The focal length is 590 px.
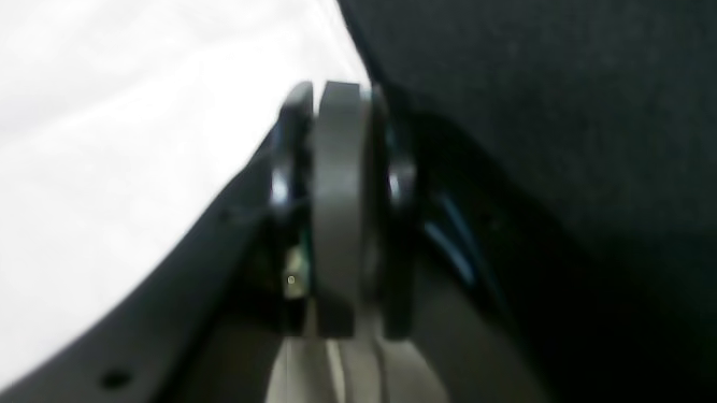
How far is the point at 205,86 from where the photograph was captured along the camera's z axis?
0.481ft

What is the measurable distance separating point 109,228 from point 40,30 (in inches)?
2.27

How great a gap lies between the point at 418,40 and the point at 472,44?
0.01 metres

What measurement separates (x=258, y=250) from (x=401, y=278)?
0.03 meters

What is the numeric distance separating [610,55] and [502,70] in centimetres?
2.2

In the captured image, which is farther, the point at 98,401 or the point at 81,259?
the point at 81,259

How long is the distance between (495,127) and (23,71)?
127 millimetres

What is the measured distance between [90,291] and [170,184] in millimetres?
36

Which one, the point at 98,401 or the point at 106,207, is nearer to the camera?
the point at 98,401

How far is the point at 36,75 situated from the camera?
0.519 feet

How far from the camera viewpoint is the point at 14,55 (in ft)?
0.52

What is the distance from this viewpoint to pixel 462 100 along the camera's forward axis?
0.424ft

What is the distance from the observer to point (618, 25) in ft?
0.40

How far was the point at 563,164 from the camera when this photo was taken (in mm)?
124

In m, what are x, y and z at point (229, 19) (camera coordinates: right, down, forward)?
(-0.032, -0.045, 0.144)

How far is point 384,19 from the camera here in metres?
0.13

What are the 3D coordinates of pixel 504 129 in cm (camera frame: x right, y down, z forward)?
(3.2, -1.6, 12.7)

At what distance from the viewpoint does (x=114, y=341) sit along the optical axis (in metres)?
0.06

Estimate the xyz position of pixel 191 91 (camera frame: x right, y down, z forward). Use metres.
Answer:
(-0.042, -0.028, 0.147)

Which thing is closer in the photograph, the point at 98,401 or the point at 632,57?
the point at 98,401

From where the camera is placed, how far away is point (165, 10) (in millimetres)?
148
